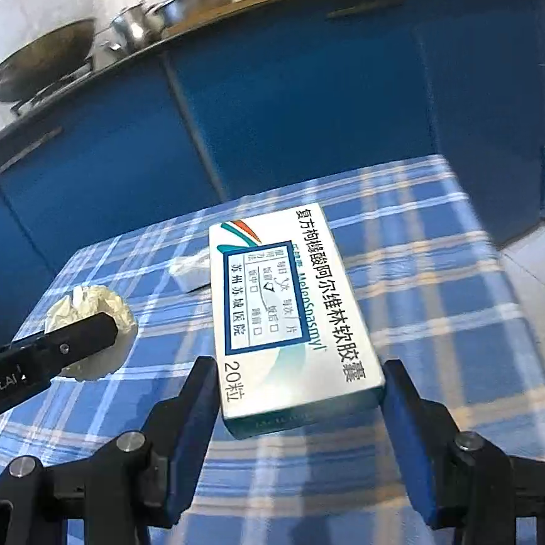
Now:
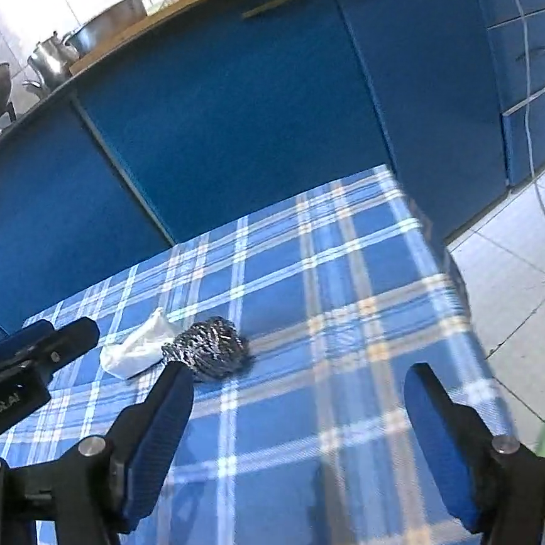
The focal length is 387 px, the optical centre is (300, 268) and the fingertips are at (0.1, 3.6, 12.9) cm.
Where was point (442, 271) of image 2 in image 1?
[484, 230]
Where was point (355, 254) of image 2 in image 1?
[412, 212]
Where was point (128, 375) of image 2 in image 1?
[190, 287]
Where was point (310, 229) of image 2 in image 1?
[372, 192]
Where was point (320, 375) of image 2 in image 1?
[376, 291]
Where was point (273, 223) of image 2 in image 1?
[339, 186]
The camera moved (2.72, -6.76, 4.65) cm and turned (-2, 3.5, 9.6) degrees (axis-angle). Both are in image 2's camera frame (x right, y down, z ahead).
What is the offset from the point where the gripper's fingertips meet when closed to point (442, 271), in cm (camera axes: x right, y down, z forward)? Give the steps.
In image 1: (484, 230)
Lens distortion: too large to triangulate
Depth by eye: about 25.4 cm
Right of the camera: about 9.8 cm
Down from the camera: about 0.3 cm
Offset = (right, down, depth) - fingertips = (9.8, 0.3, 25.4) - (0.1, 3.6, 12.9) = (9.7, -3.3, 12.5) cm
Between the fingers? no
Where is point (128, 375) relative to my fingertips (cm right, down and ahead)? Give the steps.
In image 1: (190, 287)
Lens distortion: too large to triangulate
Depth by eye: about 28.7 cm
Right of the camera: about -14.2 cm
Down from the camera: about 8.9 cm
Offset = (right, down, depth) - fingertips = (-14.2, 8.9, 28.7) - (0.1, 3.6, 12.9) = (-14.3, 5.3, 15.8) cm
Between the fingers? no
